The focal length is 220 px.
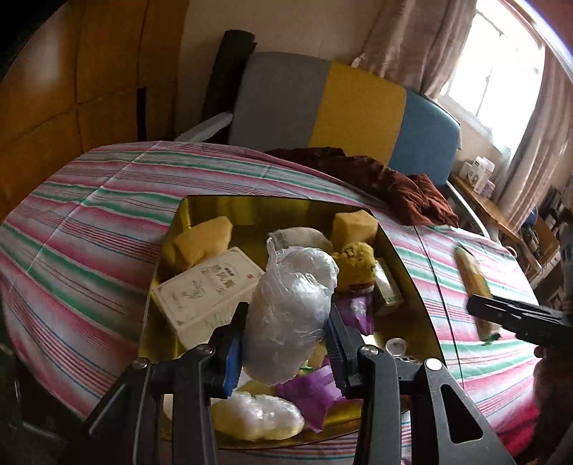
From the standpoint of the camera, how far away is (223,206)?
0.944 feet

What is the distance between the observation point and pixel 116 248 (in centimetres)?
24.2

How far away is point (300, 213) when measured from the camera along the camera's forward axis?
31.6 cm

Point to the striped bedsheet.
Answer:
(90,229)

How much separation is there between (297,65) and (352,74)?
0.818ft

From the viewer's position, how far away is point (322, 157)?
58.8 centimetres

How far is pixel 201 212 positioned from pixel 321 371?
9.62 inches

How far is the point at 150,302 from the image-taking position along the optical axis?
0.16m

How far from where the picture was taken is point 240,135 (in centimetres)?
90.5

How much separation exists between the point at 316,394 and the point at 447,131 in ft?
4.05

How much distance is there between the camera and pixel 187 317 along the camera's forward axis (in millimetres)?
153

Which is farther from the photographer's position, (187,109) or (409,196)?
(187,109)

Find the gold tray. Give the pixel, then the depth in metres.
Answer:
(405, 272), 0.241 metres

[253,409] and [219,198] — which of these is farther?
[219,198]

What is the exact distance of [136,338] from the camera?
0.574 ft

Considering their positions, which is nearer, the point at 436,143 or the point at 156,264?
the point at 156,264

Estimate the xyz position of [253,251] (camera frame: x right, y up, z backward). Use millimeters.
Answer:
(-41, -2, -285)

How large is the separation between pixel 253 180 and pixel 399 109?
0.84 m

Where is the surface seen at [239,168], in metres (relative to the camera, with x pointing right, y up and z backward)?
(-0.098, 0.176, -0.444)
